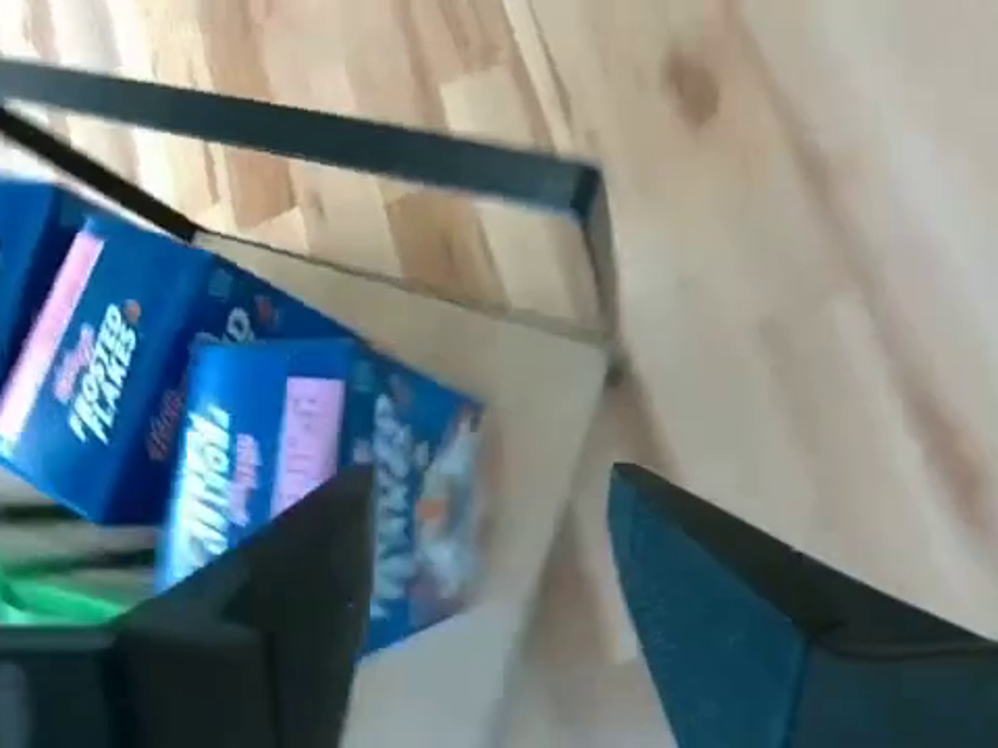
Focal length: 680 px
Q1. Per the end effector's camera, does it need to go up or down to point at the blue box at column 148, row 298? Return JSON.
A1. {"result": "up"}

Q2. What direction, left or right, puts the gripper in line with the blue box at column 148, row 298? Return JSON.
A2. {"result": "left"}

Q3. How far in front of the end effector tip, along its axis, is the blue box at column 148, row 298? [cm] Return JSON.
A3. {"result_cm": 5.6}

